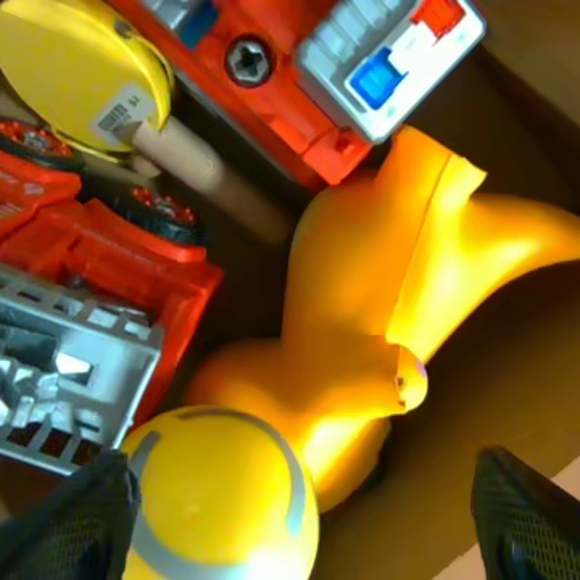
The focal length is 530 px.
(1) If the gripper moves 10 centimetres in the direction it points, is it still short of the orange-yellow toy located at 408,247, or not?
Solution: No
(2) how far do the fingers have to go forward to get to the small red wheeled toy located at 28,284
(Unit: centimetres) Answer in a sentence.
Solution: The small red wheeled toy located at 28,284 is 3.1 centimetres ahead.
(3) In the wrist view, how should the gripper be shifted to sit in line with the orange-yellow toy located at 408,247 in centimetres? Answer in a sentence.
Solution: The move is 2.7 centimetres right and 2.2 centimetres up.
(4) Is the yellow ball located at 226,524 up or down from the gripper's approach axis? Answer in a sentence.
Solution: In the gripper's own frame, the vertical direction toward the yellow ball located at 226,524 is down.
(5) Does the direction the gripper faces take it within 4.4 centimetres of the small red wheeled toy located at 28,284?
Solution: No
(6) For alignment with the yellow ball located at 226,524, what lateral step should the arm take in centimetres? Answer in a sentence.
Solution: It comes to 1.7 centimetres left.
